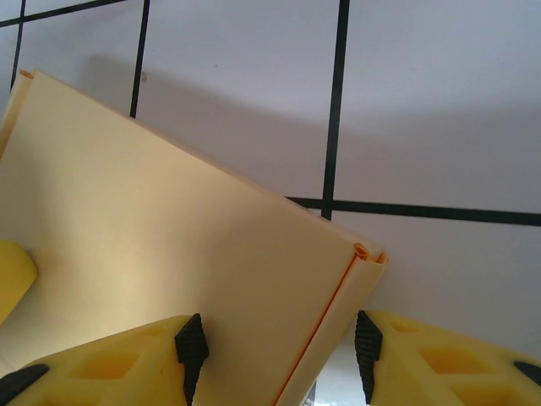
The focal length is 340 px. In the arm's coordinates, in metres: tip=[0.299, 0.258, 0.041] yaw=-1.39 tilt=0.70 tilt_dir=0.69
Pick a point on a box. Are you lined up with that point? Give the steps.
Box: at (169, 245)
Spot straight below the gripper: (277, 329)
Offset right in the image ≈ -0.034 m
Offset up in the image ≈ 0.025 m
Image right, in the arm's axes = (cos(yaw), sin(yaw)) = (cos(-1.39), sin(-1.39)) = (0.180, -0.984)
Image up, in the arm's axes = (-sin(yaw), cos(yaw)) = (0.984, 0.180)
Move = offset right × image right + offset up × image up = -0.034 × (0.180, -0.984) + 0.025 × (0.984, 0.180) = (0.018, 0.038) m
New position = tip + move = (0.299, 0.258) + (0.018, 0.038) = (0.317, 0.296) m
Length of the move = √(0.018² + 0.038²) = 0.042 m
Lined up (within 0.02 m)? 0.042 ≥ 0.02, so no
